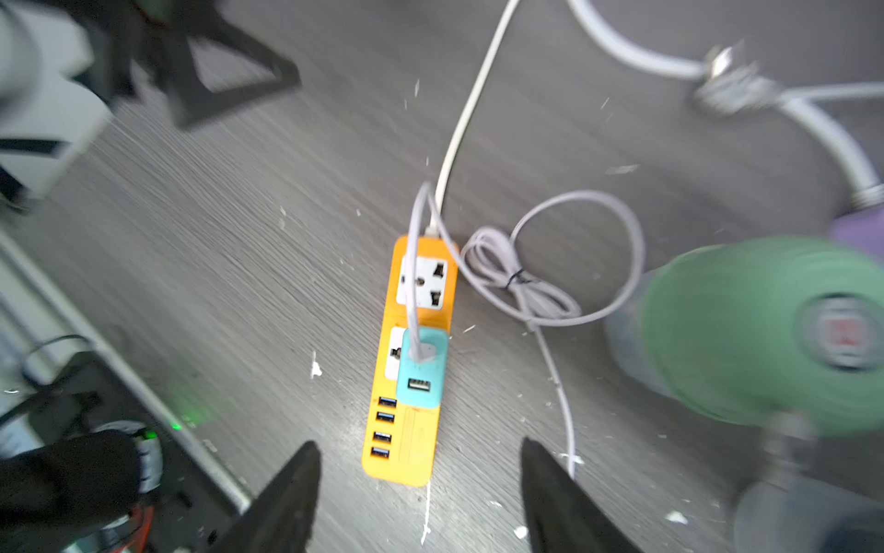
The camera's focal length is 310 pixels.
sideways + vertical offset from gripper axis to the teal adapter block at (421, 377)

0.4 cm left, 4.3 cm down.

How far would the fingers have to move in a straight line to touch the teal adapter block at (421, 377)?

8.9 cm.

